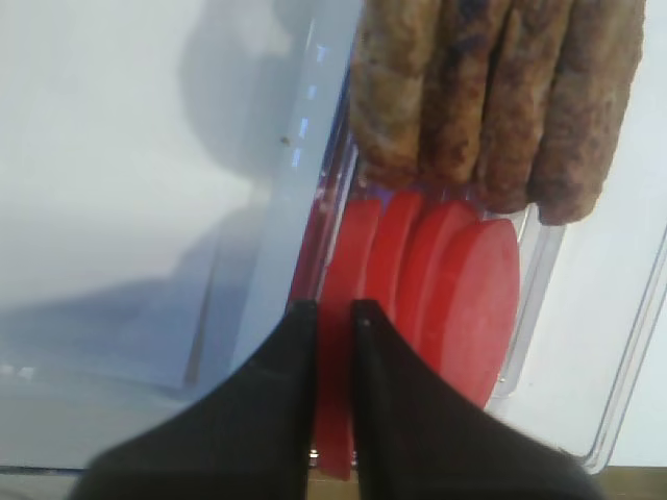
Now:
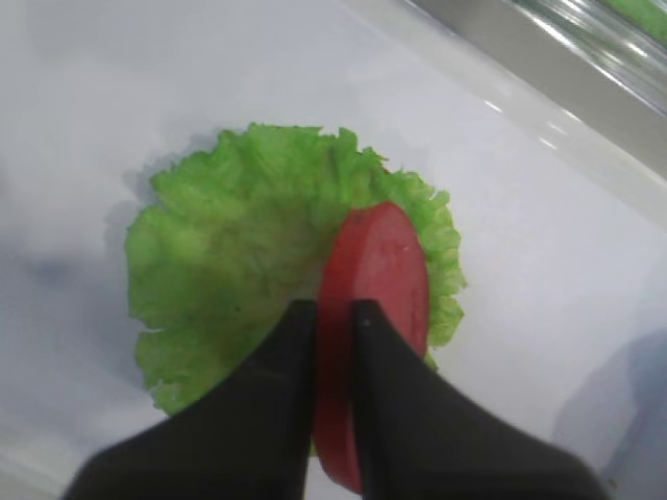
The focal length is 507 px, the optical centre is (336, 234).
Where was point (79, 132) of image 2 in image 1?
out of view
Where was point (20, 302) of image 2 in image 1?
out of view
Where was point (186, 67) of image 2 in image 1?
out of view
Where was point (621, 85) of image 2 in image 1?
out of view
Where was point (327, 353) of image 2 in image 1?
moved
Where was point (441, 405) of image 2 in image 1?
on the gripper
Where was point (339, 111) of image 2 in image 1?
out of view
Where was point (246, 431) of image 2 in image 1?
on the gripper
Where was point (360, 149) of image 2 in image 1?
out of view
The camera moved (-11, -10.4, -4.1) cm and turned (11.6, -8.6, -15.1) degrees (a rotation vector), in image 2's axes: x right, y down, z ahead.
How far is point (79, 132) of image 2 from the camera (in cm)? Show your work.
Same point in image 1: out of view, so can't triangulate
Depth ~ 18.5 cm
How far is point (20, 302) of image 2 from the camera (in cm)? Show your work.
Same point in image 1: out of view, so can't triangulate
Depth ~ 18.5 cm
